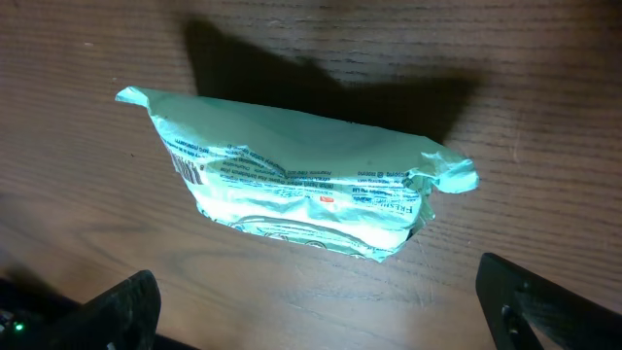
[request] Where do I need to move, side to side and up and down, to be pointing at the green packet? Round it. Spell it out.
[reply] left by zero inches, up by one inch
